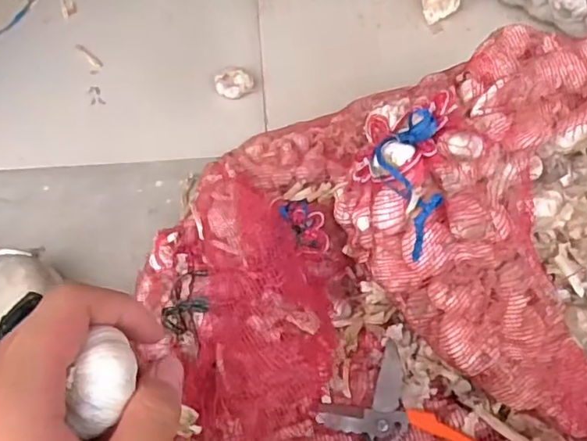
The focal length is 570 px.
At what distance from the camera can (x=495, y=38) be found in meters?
0.645

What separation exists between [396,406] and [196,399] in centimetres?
22.5

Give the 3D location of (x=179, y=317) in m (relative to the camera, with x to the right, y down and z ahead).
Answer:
(-0.140, 0.119, 0.699)

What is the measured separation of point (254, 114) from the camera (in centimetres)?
91.5

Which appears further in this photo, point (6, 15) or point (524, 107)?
point (6, 15)

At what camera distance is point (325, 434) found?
0.641 meters

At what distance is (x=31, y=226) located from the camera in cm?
82.6

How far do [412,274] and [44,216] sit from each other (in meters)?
0.548

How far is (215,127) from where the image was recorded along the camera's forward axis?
0.899 m

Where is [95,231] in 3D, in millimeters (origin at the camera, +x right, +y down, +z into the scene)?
(-288, 16, 827)

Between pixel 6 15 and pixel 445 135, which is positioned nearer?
pixel 445 135

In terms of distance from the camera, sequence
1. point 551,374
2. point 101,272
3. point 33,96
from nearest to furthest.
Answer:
point 551,374 < point 101,272 < point 33,96

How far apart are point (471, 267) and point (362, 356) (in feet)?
0.562

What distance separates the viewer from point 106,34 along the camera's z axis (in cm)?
100.7

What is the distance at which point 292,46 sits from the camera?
3.266ft

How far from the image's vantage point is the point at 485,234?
565 millimetres

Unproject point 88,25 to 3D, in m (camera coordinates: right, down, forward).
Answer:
(-0.366, -0.348, 1.015)

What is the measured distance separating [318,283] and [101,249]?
1.104 ft

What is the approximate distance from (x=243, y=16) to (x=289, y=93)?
189mm

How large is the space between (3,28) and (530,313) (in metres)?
1.000

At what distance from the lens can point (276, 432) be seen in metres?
0.640

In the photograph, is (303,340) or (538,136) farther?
(303,340)

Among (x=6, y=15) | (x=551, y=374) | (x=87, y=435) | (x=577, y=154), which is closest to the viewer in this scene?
(x=87, y=435)
